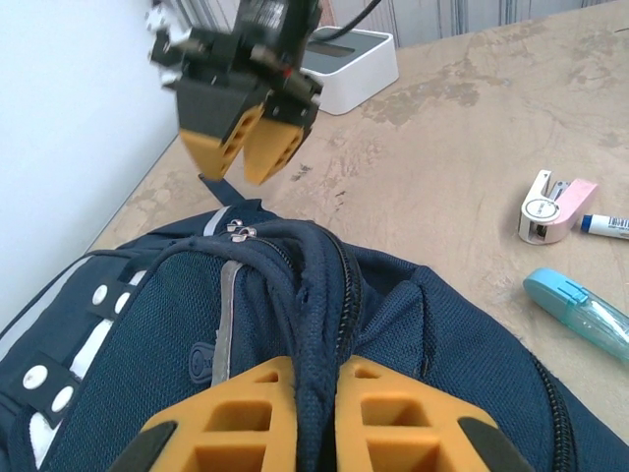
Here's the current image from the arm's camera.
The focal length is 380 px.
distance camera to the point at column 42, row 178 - 50.2 centimetres.
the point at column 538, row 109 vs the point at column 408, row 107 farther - The point at column 408, row 107.
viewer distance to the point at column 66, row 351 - 24.8 centimetres.
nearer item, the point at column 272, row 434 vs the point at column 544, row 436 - The point at column 272, row 434.
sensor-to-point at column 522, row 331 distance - 25.4 centimetres.
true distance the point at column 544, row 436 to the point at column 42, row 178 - 59.2 centimetres.
